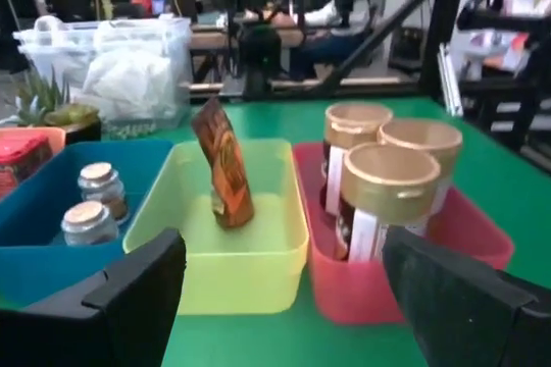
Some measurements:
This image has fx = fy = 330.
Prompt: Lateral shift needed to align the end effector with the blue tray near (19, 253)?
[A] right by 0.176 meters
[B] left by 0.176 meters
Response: [B] left by 0.176 meters

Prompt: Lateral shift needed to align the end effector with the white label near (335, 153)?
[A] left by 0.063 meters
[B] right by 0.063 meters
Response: [B] right by 0.063 meters

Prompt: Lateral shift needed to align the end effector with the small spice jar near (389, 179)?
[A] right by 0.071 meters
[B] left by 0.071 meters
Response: [A] right by 0.071 meters

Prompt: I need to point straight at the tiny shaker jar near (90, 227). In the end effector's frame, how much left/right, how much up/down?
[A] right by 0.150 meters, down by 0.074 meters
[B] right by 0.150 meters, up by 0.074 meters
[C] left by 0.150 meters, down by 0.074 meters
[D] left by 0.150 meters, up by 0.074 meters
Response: [C] left by 0.150 meters, down by 0.074 meters

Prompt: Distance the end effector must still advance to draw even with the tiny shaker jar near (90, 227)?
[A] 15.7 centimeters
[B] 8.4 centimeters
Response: [A] 15.7 centimeters

